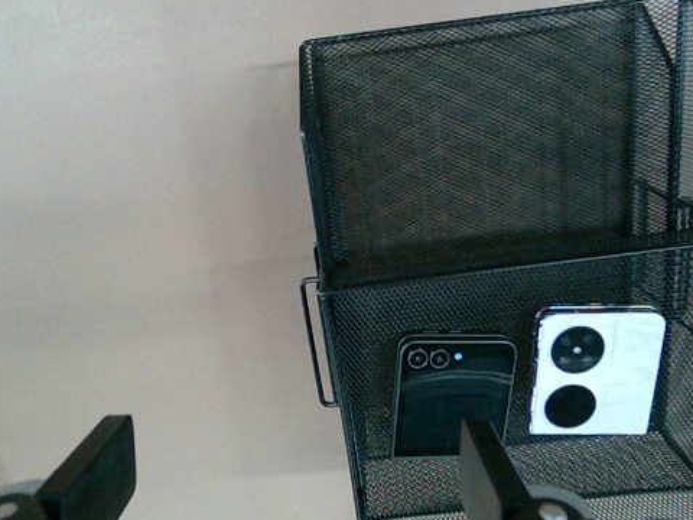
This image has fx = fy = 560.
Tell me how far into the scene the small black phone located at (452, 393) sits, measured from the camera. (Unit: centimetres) Roughly 34.6 centimetres from the viewpoint.
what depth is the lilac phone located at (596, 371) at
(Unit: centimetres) 34.5 centimetres from the camera.
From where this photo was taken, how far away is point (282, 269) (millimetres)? 474 millimetres or so.
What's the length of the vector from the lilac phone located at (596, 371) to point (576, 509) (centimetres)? 25.8 centimetres or so.
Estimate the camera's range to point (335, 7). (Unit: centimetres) 40.3 centimetres or so.
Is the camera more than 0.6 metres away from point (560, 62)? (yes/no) No
